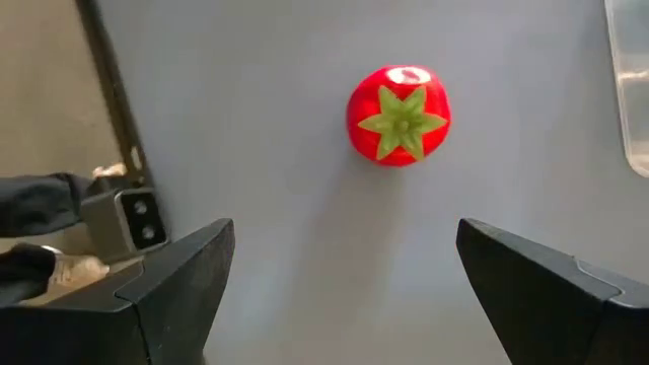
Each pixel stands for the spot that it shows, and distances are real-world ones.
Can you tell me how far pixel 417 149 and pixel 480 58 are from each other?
4.65 inches

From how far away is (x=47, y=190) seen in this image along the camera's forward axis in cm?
23.8

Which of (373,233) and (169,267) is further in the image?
(373,233)

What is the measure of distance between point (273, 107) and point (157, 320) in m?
0.213

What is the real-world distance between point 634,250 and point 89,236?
399 millimetres

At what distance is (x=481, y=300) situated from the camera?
0.096 meters

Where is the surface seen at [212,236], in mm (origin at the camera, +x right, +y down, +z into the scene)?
(-30, 15, 91)

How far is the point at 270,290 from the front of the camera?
0.861ft

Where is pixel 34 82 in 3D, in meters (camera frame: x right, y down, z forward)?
(-0.230, -0.079, 0.261)

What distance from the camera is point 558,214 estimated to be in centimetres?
26.0

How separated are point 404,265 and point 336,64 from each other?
16.7 centimetres

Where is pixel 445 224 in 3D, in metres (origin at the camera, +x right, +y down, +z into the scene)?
(0.096, 0.033, 0.261)

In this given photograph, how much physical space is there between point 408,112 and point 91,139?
24.3 cm

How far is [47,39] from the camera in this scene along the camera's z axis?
0.261m

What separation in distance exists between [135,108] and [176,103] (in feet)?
0.110

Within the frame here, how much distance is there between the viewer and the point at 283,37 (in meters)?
0.261

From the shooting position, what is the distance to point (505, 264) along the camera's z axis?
0.084 metres

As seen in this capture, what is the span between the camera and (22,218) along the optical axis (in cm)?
22.9

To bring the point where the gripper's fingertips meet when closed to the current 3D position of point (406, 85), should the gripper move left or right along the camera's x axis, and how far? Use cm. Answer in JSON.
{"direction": "right", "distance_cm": 3.9}

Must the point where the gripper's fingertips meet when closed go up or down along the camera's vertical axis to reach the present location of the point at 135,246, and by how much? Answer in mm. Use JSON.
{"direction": "down", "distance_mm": 23}

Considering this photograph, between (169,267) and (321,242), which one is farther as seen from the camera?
(321,242)

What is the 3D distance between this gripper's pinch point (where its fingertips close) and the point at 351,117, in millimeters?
124

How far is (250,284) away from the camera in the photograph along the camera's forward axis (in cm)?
26.2

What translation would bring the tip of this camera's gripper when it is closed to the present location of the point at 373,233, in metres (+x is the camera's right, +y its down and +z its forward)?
(0.029, 0.022, 0.152)
